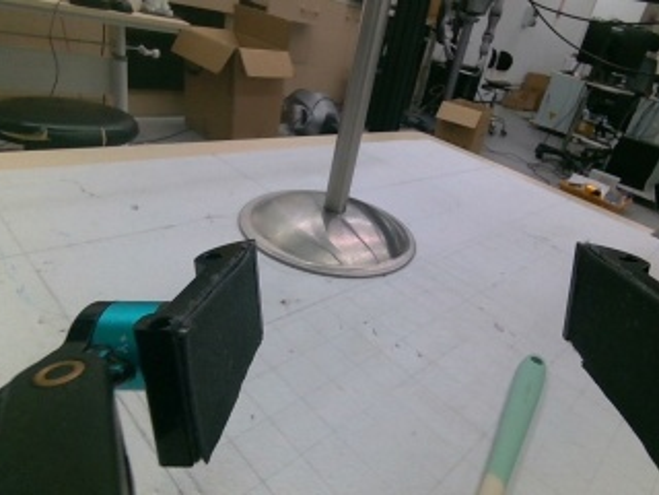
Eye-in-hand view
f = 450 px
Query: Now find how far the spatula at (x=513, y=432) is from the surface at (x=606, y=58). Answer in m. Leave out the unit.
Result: 3.74
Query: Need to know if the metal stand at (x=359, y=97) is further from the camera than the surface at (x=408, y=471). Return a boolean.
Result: true
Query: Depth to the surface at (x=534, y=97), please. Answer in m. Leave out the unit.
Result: 4.32
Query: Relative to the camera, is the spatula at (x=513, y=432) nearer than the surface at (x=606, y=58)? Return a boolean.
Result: true
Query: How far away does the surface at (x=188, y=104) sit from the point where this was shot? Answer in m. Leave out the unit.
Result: 2.48
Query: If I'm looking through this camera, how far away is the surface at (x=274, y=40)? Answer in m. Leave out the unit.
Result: 2.37
